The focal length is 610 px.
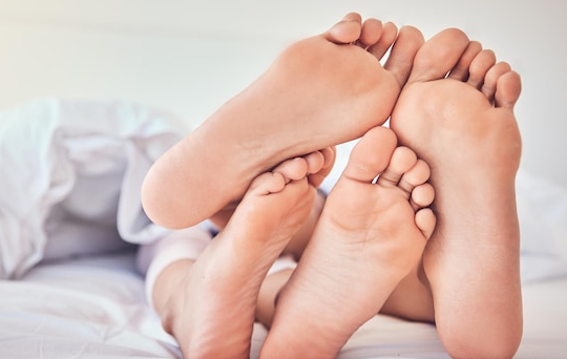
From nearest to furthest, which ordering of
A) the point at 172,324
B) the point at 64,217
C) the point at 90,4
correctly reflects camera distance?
the point at 172,324 → the point at 64,217 → the point at 90,4

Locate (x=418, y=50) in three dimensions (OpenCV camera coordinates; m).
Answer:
(0.13, -0.13, 0.61)

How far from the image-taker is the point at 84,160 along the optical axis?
1036 millimetres

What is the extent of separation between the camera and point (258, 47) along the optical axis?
1.76m

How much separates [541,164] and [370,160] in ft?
5.25

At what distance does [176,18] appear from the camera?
1742 millimetres

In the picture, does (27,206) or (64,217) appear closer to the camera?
(27,206)

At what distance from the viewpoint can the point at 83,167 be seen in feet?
3.45

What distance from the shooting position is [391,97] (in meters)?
0.61

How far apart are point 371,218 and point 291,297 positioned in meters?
0.11

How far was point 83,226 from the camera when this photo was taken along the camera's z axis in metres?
1.17

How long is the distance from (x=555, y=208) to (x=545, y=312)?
738 mm

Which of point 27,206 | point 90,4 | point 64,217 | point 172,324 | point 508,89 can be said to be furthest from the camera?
point 90,4

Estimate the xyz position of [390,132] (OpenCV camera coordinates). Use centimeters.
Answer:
(10, -4, 58)

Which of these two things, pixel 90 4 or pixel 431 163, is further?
pixel 90 4

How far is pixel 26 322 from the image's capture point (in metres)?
0.63

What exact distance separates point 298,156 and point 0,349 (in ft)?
1.08

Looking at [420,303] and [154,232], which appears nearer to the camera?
[420,303]

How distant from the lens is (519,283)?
1.82ft

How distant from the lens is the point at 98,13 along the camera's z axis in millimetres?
1717

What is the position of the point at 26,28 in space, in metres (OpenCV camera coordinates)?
(-0.70, -0.41, 1.68)

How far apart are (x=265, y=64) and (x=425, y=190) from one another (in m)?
1.26

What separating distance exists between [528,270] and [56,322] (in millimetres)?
826
